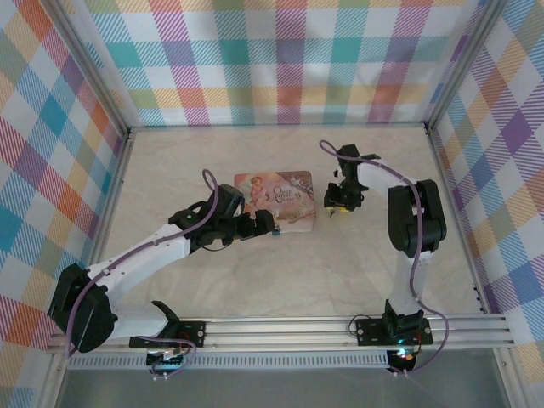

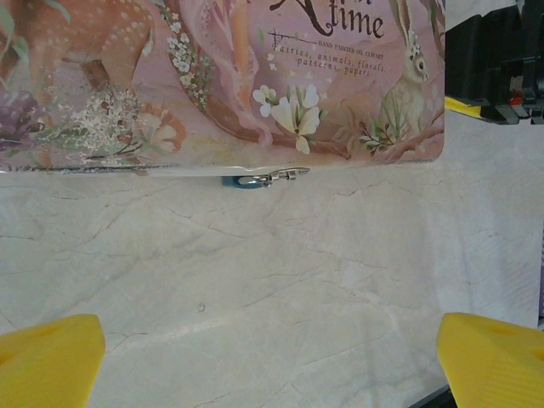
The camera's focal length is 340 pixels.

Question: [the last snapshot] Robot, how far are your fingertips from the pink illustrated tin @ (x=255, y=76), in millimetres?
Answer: 101 millimeters.

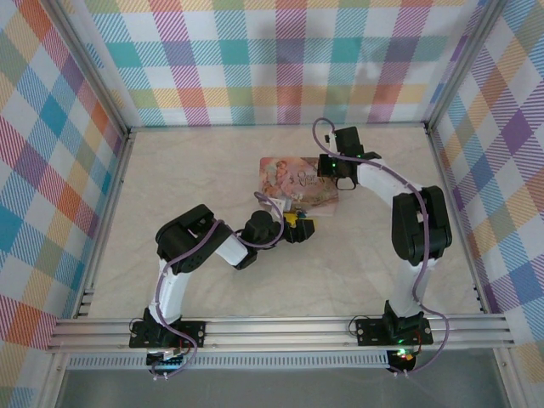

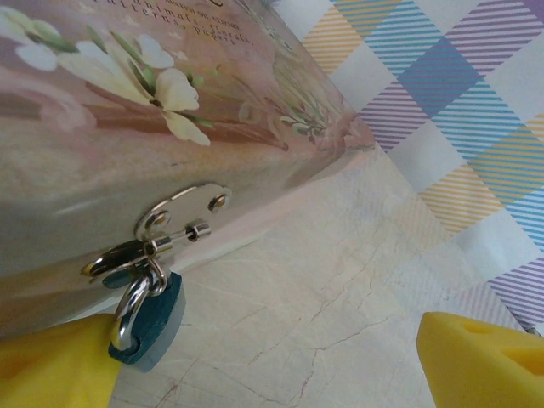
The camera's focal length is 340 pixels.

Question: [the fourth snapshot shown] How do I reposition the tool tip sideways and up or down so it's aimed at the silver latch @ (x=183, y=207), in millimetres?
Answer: 18 millimeters to the left, 42 millimeters up.

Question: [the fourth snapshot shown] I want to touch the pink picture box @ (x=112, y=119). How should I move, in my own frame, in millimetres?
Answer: 27 millimeters to the left, 61 millimeters up, 12 millimeters back.

